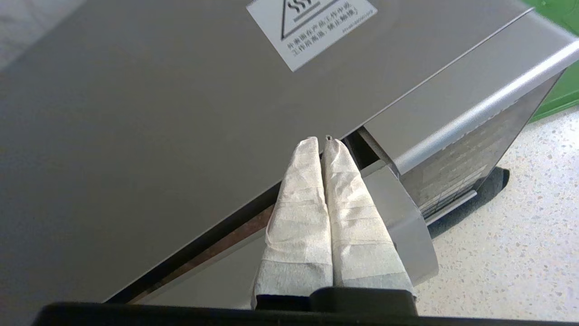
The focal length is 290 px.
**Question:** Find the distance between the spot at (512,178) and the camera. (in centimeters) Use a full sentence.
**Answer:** Seen from the camera, the spot at (512,178) lies at a depth of 35.1 cm.

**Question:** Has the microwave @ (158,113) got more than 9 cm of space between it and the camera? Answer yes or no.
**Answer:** yes

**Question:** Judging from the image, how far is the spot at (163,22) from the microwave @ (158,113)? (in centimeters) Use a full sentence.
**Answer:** Taking depth into account, the spot at (163,22) and the microwave @ (158,113) are 8.1 cm apart.

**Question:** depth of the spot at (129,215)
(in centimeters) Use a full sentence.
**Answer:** The camera's distance to the spot at (129,215) comes out to 17.0 cm.

